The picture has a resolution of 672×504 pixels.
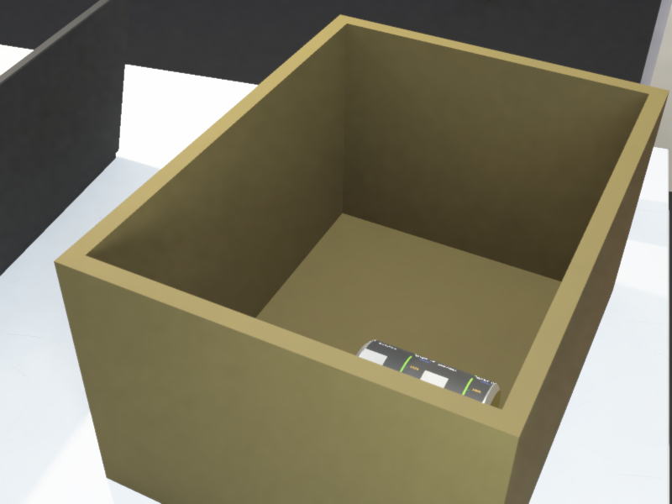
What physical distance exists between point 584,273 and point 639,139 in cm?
17.1

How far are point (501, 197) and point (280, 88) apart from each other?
248 millimetres

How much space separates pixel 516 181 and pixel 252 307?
0.270 metres

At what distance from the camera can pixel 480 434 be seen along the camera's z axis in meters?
0.471

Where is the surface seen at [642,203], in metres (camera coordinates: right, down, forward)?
(0.335, -0.053, 0.987)

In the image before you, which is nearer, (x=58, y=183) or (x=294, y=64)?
(x=294, y=64)

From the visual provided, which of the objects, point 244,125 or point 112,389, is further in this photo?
point 244,125

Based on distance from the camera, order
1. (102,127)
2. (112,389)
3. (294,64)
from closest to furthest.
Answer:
(112,389) < (294,64) < (102,127)

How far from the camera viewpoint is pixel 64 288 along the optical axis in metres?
0.572

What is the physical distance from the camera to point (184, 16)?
2815mm

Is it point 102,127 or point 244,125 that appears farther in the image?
point 102,127

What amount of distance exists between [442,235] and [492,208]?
0.069m

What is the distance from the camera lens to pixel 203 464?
0.619 meters

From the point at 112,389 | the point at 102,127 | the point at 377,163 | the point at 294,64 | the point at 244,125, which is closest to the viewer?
the point at 112,389

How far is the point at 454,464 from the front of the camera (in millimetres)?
495

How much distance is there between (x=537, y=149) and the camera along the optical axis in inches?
31.83

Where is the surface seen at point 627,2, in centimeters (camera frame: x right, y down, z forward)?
(94.8, -81.1, 293.9)

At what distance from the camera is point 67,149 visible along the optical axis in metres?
0.908

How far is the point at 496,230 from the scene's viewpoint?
2.892 ft

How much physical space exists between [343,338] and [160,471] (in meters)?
0.225

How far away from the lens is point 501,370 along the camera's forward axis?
2.588 feet

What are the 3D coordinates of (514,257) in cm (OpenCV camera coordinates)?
(17.6, 0.5, 89.0)

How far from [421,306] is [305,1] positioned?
7.356 feet
